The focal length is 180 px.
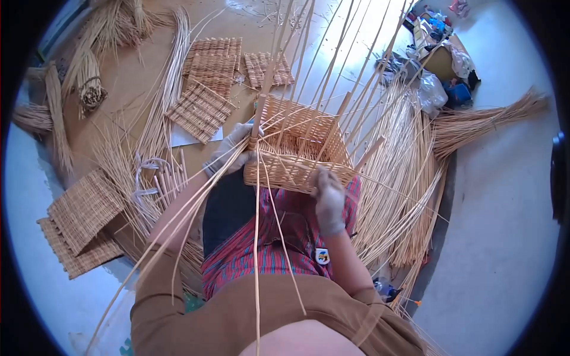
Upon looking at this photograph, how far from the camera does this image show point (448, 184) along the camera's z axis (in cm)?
121.1

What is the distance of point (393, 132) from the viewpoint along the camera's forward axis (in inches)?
45.36

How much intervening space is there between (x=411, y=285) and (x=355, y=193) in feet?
3.81

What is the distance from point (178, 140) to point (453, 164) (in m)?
2.23

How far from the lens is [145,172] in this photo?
2.375 feet

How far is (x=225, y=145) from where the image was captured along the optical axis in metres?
0.38

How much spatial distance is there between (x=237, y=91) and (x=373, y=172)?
0.93m

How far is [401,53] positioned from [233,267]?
2394mm

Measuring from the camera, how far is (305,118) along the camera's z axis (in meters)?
0.68

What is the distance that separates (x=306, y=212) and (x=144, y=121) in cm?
92.9

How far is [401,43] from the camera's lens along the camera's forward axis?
143.9 centimetres

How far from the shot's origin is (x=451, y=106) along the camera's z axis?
56.32 inches

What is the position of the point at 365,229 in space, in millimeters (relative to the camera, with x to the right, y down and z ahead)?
(478, 309, 995)

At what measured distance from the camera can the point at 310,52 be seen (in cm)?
111.9

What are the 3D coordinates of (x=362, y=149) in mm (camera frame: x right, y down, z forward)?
(489, -177, 1083)

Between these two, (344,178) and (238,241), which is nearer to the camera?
(238,241)

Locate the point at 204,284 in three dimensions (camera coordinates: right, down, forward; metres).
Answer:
(-0.230, 0.304, 0.418)

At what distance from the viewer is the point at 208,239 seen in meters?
0.46

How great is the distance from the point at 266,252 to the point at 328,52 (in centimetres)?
144.4
